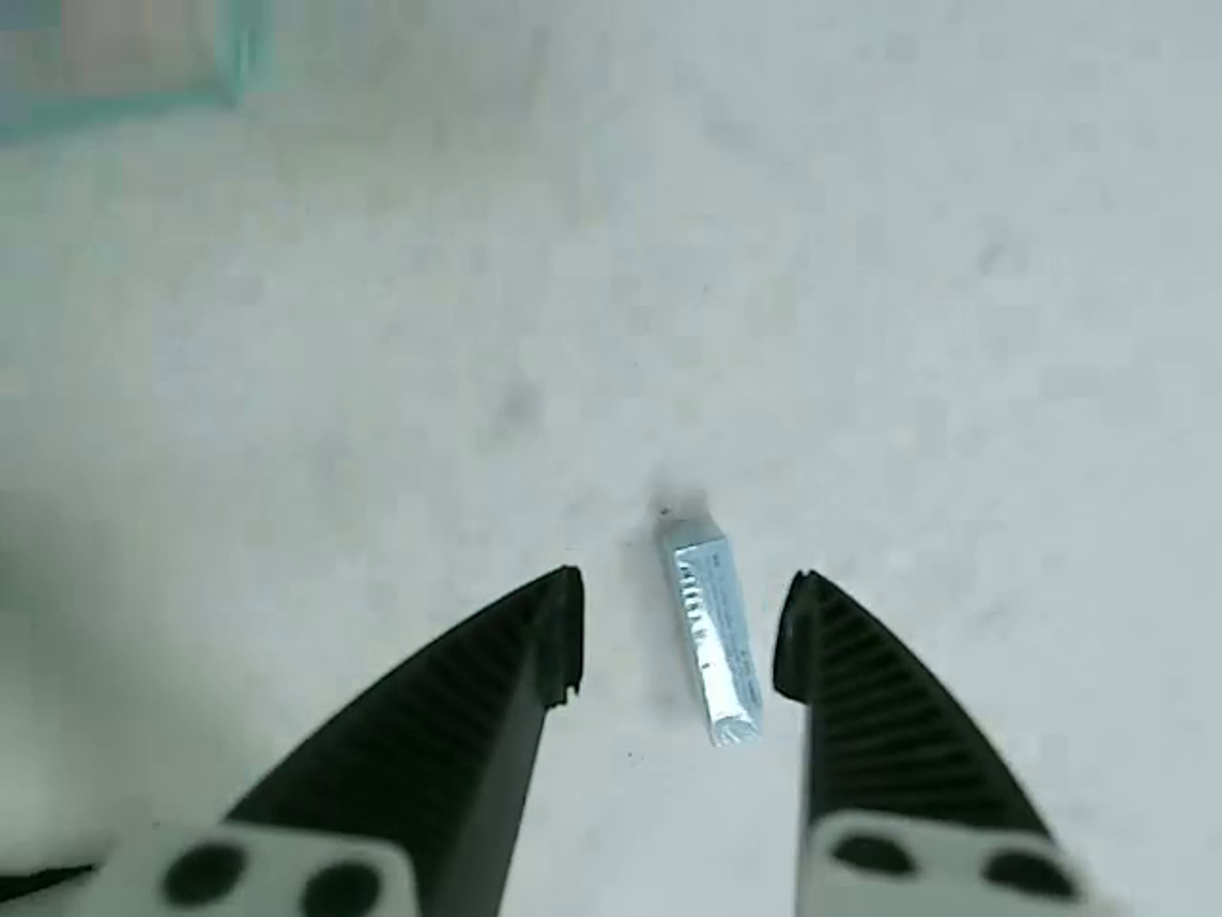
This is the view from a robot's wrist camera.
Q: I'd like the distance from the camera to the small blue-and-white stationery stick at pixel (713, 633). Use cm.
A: 23.9cm
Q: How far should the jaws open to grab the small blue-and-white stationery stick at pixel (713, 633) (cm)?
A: 1.7cm
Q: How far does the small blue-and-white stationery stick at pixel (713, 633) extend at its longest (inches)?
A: 2.8in
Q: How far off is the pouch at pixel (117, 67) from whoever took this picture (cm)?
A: 20.6cm
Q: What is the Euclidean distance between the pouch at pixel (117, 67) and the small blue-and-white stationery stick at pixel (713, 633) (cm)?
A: 20.6cm
